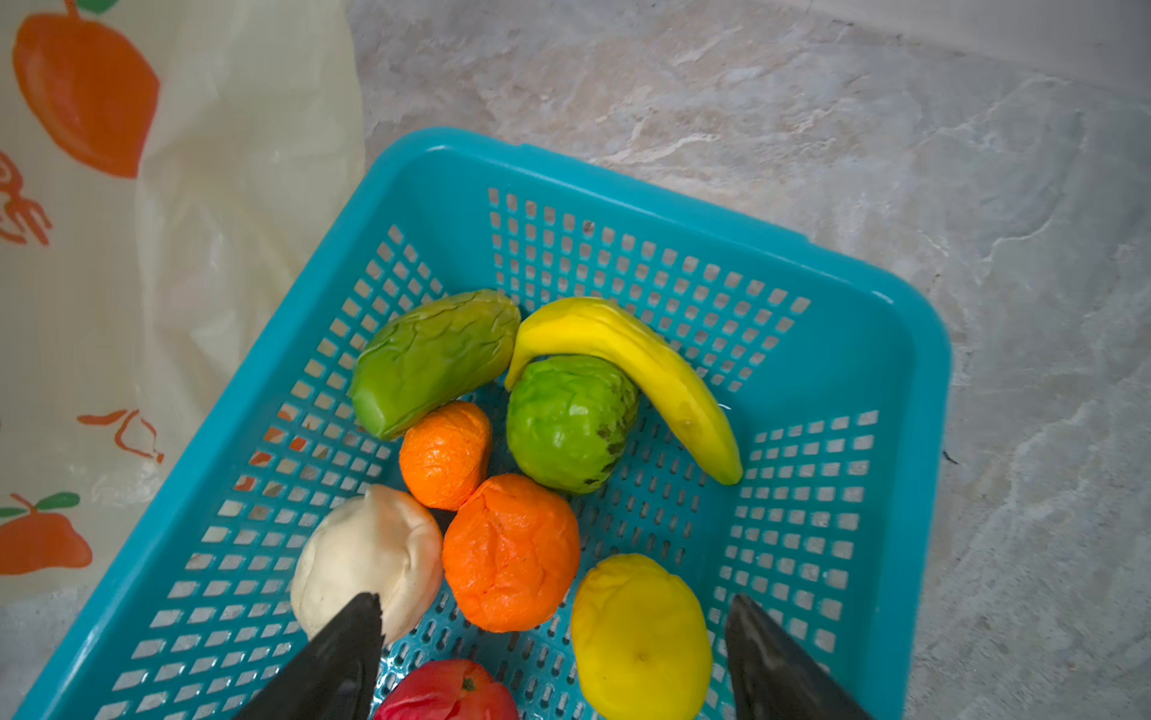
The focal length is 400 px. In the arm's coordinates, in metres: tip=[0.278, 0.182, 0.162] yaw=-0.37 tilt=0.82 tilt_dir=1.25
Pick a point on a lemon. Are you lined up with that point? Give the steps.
Lemon: pixel (642, 636)
Going straight down, the gripper lands at: (564, 573)
Gap right in the picture ~ 0.032 m
Gap up in the picture ~ -0.022 m
Picture right, in the arm's axes = (cos(yaw), sin(yaw)) = (cos(-0.37), sin(-0.37)) = (0.932, -0.362)
Picture up, in the arm's axes = (-sin(yaw), cos(yaw)) = (0.362, 0.932)
Move = gap right * picture right + gap up * picture up = 0.032 * (0.932, -0.362) + (-0.022) * (0.362, 0.932) = (0.022, -0.032) m
New position = tip + move = (0.278, 0.182) + (0.022, -0.032) = (0.300, 0.150) m
Distance to move = sqrt(0.022**2 + (-0.032)**2) = 0.039 m
Lined up (within 0.02 m)? 0.039 >= 0.02, so no
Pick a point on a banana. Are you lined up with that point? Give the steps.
Banana: pixel (636, 368)
Going straight down, the gripper lands at: (564, 573)
Gap right in the picture ~ 0.038 m
Gap up in the picture ~ 0.092 m
Picture right, in the arm's axes = (cos(yaw), sin(yaw)) = (cos(-0.37), sin(-0.37)) = (0.932, -0.362)
Picture up, in the arm's axes = (-sin(yaw), cos(yaw)) = (0.362, 0.932)
Move = gap right * picture right + gap up * picture up = 0.038 * (0.932, -0.362) + 0.092 * (0.362, 0.932) = (0.069, 0.072) m
New position = tip + move = (0.278, 0.182) + (0.069, 0.072) = (0.347, 0.254) m
Distance to move = sqrt(0.069**2 + 0.072**2) = 0.100 m
Lined up (within 0.02 m)? 0.100 >= 0.02, so no
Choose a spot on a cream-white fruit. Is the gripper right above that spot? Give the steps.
Cream-white fruit: pixel (367, 555)
Going straight down, the gripper lands at: (564, 573)
Gap right in the picture ~ -0.088 m
Gap up in the picture ~ 0.008 m
Picture right, in the arm's axes = (cos(yaw), sin(yaw)) = (cos(-0.37), sin(-0.37)) = (0.932, -0.362)
Picture up, in the arm's axes = (-sin(yaw), cos(yaw)) = (0.362, 0.932)
Move = gap right * picture right + gap up * picture up = -0.088 * (0.932, -0.362) + 0.008 * (0.362, 0.932) = (-0.079, 0.039) m
New position = tip + move = (0.278, 0.182) + (-0.079, 0.039) = (0.199, 0.221) m
Distance to move = sqrt((-0.079)**2 + 0.039**2) = 0.088 m
Lined up (within 0.02 m)? 0.088 >= 0.02, so no
